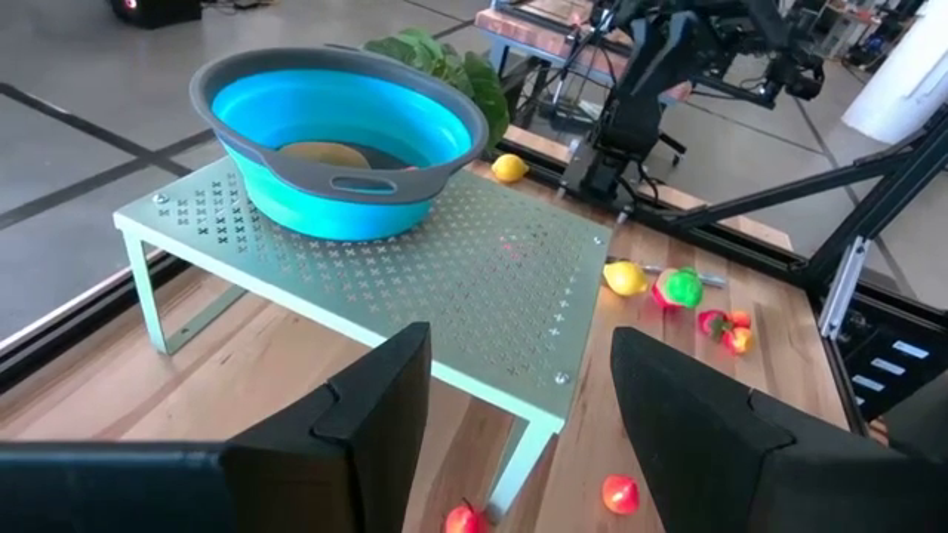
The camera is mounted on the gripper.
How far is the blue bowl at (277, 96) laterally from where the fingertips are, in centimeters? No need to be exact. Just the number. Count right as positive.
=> -17
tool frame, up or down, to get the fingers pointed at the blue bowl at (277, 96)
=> up
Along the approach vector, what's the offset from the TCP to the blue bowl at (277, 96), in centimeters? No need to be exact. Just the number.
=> 31
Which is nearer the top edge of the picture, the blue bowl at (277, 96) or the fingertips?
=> the blue bowl at (277, 96)
